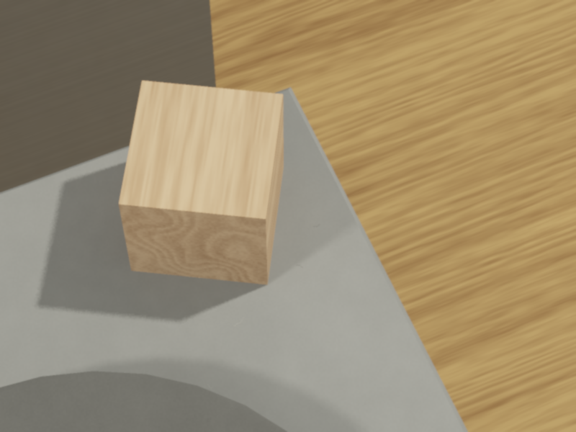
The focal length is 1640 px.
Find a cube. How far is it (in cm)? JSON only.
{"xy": [203, 182], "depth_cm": 61.6}
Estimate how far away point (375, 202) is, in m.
1.599
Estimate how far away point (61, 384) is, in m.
0.610
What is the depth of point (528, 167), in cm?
161.8
